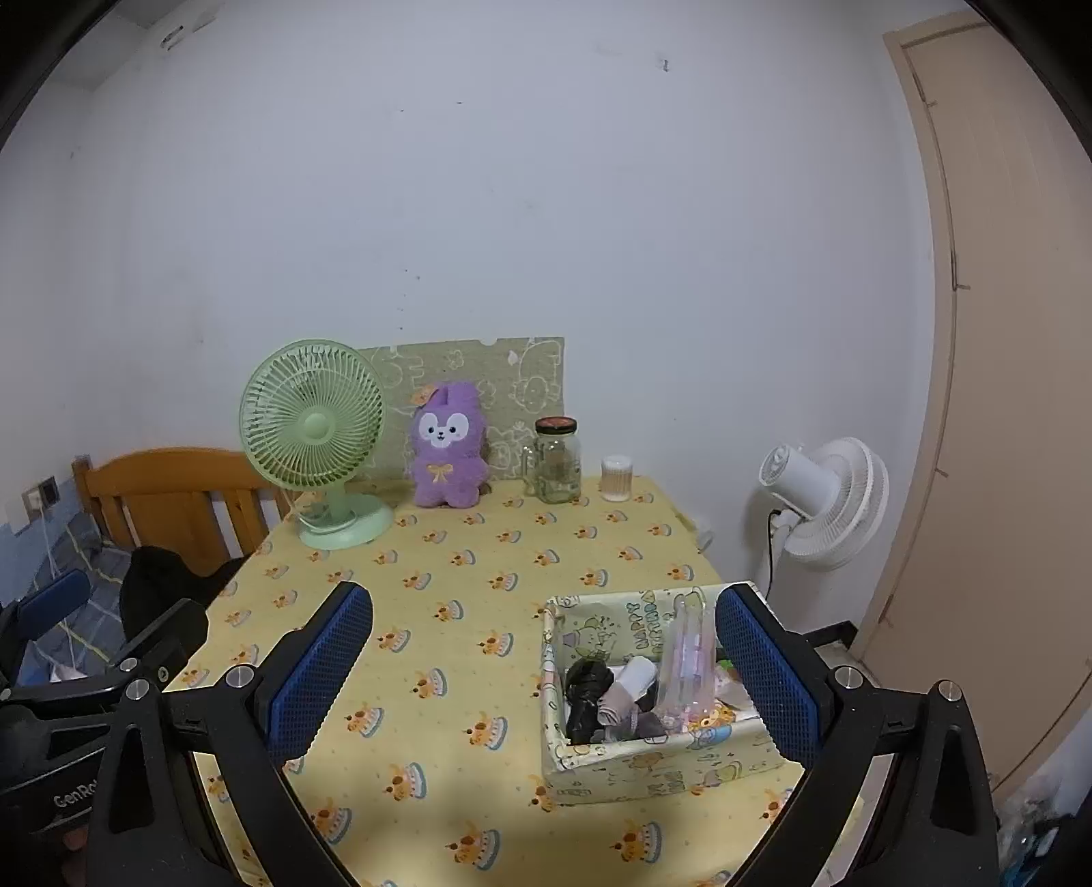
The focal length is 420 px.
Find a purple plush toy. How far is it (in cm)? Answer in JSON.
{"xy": [448, 447], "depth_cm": 70.5}
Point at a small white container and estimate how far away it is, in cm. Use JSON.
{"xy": [616, 478], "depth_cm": 73.0}
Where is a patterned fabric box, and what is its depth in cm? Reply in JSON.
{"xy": [649, 758], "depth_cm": 21.0}
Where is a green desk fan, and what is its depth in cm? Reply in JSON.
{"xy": [318, 444], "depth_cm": 50.4}
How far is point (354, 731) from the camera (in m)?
0.302
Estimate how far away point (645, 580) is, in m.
0.520
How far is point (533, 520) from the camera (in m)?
0.682
